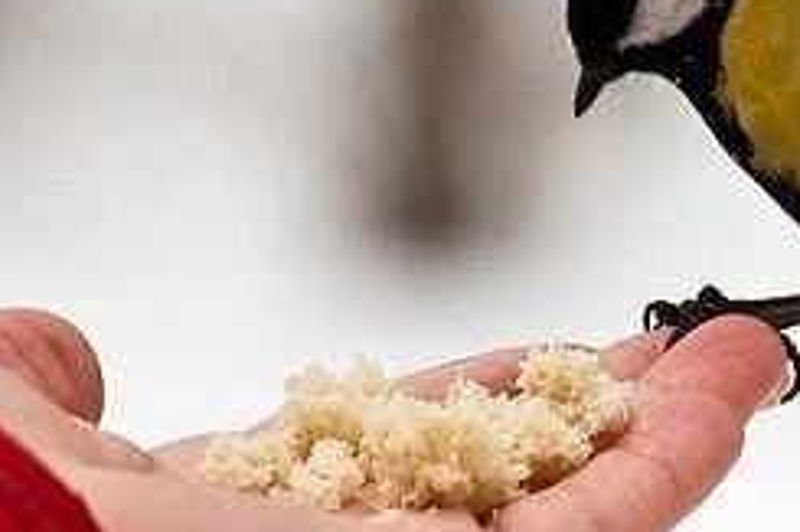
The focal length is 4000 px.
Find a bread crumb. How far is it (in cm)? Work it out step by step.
Pixel: (426, 438)
Edge pixels: (200, 465), (631, 412)
Apparent span = √((631 - 200)² + (465 - 412)²) = 434 px
Real span ≈ 6.2 cm
Depth = focal length × real span / apparent span = 4000 × 6.2 / 434 = 57.1 cm
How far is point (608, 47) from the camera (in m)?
0.650
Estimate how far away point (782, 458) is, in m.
0.713
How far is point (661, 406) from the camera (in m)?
0.599
